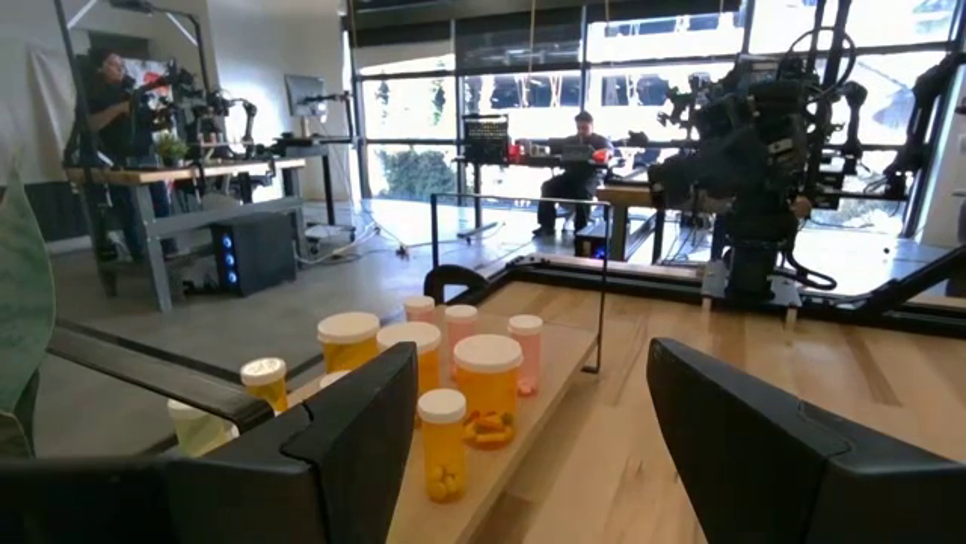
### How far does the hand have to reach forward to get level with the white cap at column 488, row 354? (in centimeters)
Depth-wise, along the approach, the white cap at column 488, row 354 lies in front of the fingers by 19 centimeters.

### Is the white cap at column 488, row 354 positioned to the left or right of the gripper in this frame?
The lateral correction needed for the white cap at column 488, row 354 is to the left.

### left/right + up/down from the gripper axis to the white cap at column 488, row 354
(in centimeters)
The alignment correction needed for the white cap at column 488, row 354 in the gripper's own frame is 1 centimeter left and 10 centimeters down.

